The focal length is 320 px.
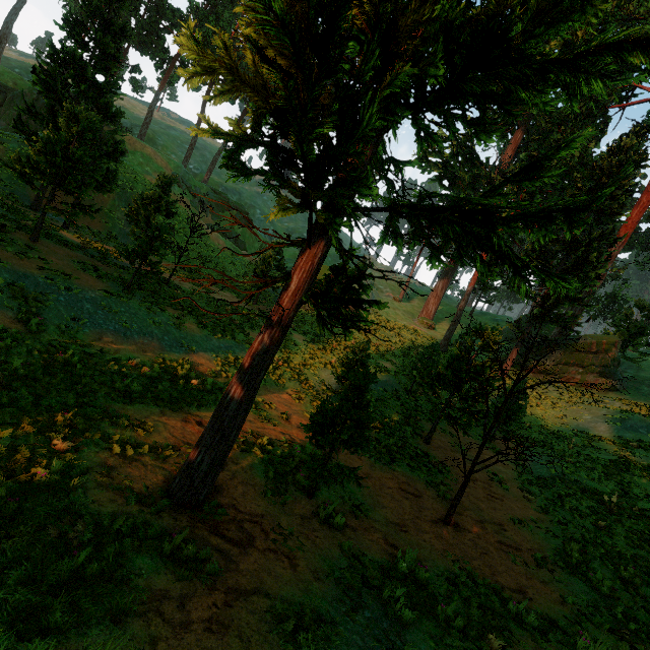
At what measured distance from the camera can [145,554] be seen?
459 cm

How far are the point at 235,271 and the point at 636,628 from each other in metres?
33.6

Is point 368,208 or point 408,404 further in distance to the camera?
point 408,404

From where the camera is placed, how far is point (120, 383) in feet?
32.3

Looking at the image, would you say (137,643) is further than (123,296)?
No

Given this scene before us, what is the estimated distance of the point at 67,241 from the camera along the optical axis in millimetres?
17125

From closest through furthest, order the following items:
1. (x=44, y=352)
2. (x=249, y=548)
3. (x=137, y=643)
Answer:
(x=137, y=643), (x=249, y=548), (x=44, y=352)

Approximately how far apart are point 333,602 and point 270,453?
476cm

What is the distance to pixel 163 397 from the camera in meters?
10.2

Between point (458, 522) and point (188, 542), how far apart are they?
8302 mm

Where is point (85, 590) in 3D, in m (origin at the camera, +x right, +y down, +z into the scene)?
(-2.70, 3.00, 3.67)

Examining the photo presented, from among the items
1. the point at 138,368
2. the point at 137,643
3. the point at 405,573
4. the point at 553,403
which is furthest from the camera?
the point at 553,403

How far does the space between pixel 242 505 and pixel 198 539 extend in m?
1.66

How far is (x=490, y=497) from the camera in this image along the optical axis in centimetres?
1232

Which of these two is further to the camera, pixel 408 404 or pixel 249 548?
pixel 408 404

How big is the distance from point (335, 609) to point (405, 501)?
544cm

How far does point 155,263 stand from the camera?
607 inches

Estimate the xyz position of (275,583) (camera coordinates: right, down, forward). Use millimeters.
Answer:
(-793, 4163, 5234)

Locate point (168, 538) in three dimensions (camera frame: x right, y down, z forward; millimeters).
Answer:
(-2480, 3379, 5137)

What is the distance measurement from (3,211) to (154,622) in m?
20.3

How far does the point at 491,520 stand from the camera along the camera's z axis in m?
10.7

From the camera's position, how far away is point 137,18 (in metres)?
42.4

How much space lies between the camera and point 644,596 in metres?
8.63
